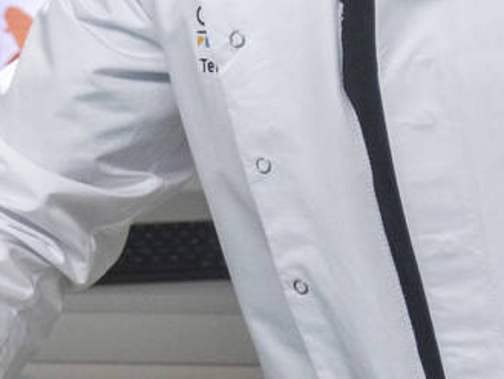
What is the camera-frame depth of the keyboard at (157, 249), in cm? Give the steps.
Edge pixels: (100, 278), (228, 273)
Real size across the line of sight: about 18.0 cm
Size in pixels = sqrt((228 - 100)^2 + (278 - 273)^2) = 128 px
Focal length: about 1670 px
Depth = focal length * real size / size in pixels = 1670 * 18.0 / 128 = 234.8 cm
